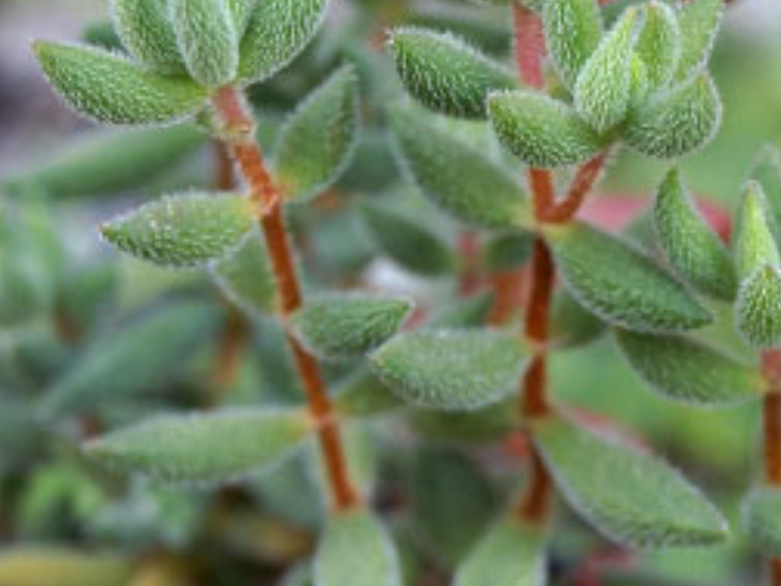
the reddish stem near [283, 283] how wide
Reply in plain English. About 2 millimetres, judging by the image.
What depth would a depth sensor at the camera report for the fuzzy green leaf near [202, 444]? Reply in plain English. Roughly 264 millimetres.
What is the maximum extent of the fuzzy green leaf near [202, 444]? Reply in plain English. It comes to about 19 millimetres.
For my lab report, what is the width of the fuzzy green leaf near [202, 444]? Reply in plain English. I'd say 6 millimetres.
